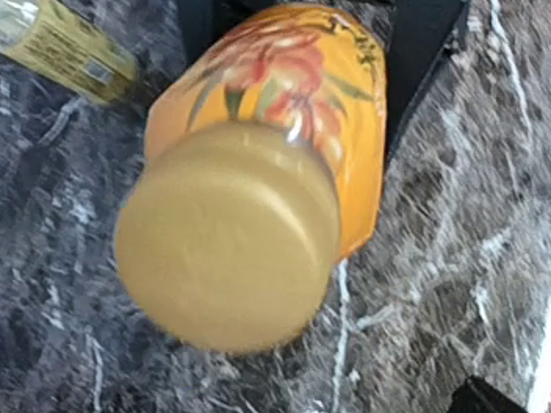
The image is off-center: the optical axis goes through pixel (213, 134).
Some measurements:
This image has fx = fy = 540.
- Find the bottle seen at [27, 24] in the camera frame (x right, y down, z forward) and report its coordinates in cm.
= (-14.0, -8.3, 38.1)
